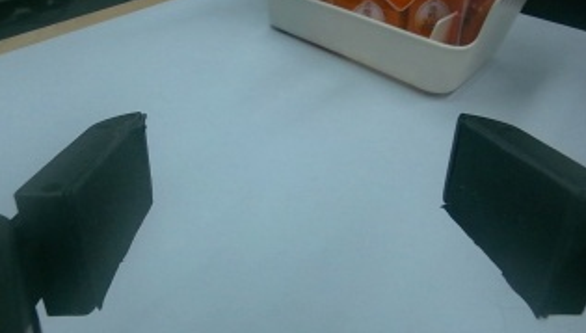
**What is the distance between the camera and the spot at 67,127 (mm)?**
Depth: 295 mm.

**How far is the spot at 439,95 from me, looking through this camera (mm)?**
Its depth is about 363 mm.

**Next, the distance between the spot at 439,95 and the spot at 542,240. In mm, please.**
I get 306 mm.

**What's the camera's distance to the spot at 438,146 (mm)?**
It's 312 mm away.

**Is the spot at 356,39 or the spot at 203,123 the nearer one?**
That would be the spot at 203,123.

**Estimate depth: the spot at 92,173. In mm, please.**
Somewhere near 71 mm.

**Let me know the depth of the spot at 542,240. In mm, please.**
The depth is 79 mm.

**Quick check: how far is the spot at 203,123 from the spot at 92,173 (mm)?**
Best guess: 243 mm.

